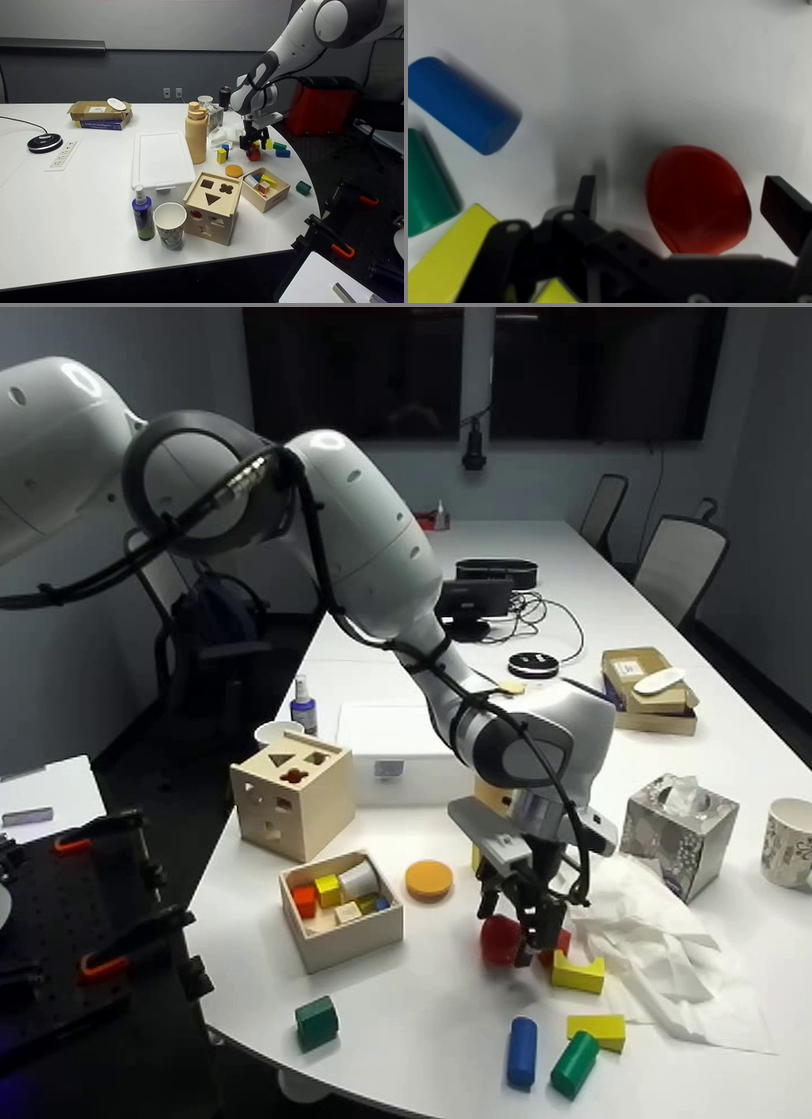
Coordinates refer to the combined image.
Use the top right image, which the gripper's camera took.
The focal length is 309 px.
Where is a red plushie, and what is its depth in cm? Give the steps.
Location: (697, 202)
Opposite edges: (650, 219), (741, 181)
Size in the image = sqrt((741 - 650)**2 + (219 - 181)**2) = 99 px
Physical size ~ 5.1 cm
Depth = focal length * physical size / size in the image = 309 * 5.1 / 99 = 15.9 cm
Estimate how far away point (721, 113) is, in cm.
18.6
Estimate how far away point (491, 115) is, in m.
0.173
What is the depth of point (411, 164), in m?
0.179
